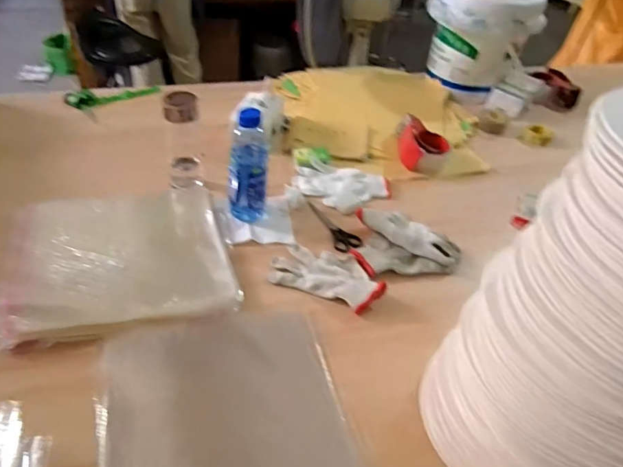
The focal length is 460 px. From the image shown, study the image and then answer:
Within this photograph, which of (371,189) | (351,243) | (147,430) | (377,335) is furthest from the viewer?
(371,189)

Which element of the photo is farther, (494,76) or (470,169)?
(494,76)

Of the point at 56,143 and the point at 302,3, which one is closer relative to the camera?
the point at 56,143

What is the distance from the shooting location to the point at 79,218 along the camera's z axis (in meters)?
0.76

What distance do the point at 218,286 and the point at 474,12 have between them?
3.201 feet

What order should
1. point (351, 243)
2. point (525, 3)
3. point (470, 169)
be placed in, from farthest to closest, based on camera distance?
point (525, 3), point (470, 169), point (351, 243)

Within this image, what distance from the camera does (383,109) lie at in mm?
1201

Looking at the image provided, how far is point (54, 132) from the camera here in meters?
1.02

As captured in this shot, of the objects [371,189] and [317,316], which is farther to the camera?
[371,189]

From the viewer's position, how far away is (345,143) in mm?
1083

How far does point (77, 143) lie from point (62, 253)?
17.19 inches

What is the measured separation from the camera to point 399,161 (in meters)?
1.06

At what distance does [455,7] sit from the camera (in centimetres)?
123.9

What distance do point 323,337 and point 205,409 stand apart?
0.650 ft

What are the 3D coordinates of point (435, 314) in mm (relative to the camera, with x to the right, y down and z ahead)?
(184, 123, 708)

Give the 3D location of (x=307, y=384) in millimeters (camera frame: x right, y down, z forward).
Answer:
(-6, 206, 621)

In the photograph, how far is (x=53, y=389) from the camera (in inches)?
21.18

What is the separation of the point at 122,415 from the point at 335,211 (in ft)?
1.74

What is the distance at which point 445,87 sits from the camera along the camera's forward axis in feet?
4.40

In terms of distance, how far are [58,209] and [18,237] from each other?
3.02 inches

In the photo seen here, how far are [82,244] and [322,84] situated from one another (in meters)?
0.80

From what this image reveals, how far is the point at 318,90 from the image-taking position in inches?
49.87

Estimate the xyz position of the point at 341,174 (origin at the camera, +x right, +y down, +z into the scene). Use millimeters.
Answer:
(61, -121, 991)
